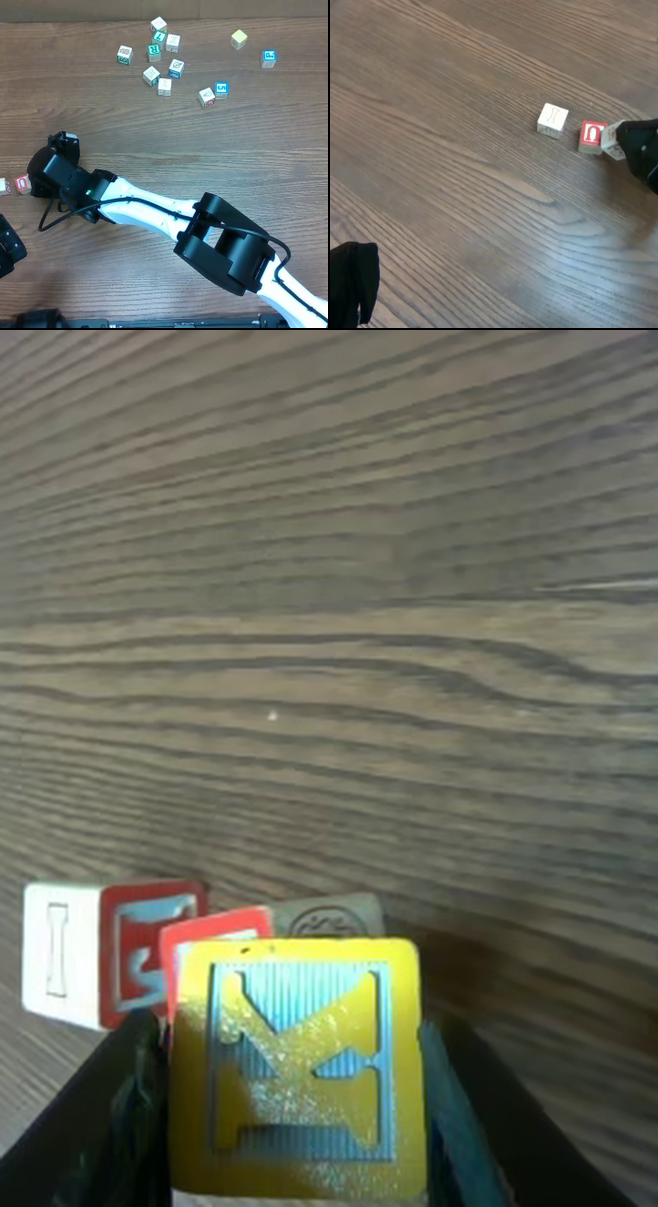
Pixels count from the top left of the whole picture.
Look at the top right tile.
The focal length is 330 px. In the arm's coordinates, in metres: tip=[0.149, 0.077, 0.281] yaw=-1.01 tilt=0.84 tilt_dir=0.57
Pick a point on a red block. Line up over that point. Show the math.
Red block: at (591, 136)
Going straight down, the gripper lands at: (528, 273)
Gap right in the image ≈ 0.072 m
Gap up in the image ≈ 0.151 m
Image right, in the arm's axes = (cos(yaw), sin(yaw)) = (cos(-1.01), sin(-1.01)) = (0.532, -0.847)
Image up, in the arm's axes = (-sin(yaw), cos(yaw)) = (0.847, 0.532)
Move = gap right × image right + gap up × image up = 0.072 × (0.532, -0.847) + 0.151 × (0.847, 0.532) = (0.166, 0.019) m
Goal = tip + move = (0.149, 0.077) + (0.166, 0.019) = (0.315, 0.096) m
Distance to move = √(0.166² + 0.019²) = 0.167 m
Already lined up (within 0.02 m)? 0.167 ≥ 0.02, so no
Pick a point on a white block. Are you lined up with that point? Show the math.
White block: at (552, 120)
Going straight down, the gripper lands at: (528, 273)
Gap right in the image ≈ 0.026 m
Gap up in the image ≈ 0.173 m
Image right, in the arm's axes = (cos(yaw), sin(yaw)) = (cos(-1.01), sin(-1.01)) = (0.532, -0.847)
Image up, in the arm's axes = (-sin(yaw), cos(yaw)) = (0.847, 0.532)
Move = gap right × image right + gap up × image up = 0.026 × (0.532, -0.847) + 0.173 × (0.847, 0.532) = (0.160, 0.070) m
Goal = tip + move = (0.149, 0.077) + (0.160, 0.070) = (0.309, 0.147) m
Distance to move = √(0.160² + 0.070²) = 0.175 m
Lined up (within 0.02 m)? 0.175 ≥ 0.02, so no
